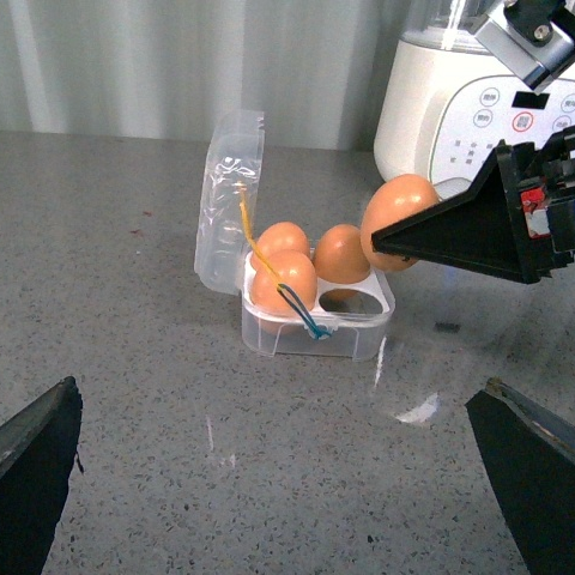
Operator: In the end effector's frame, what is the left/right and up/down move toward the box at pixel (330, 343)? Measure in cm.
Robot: right by 5.5 cm, then down by 11.3 cm
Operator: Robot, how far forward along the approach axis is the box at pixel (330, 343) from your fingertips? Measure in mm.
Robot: about 176 mm
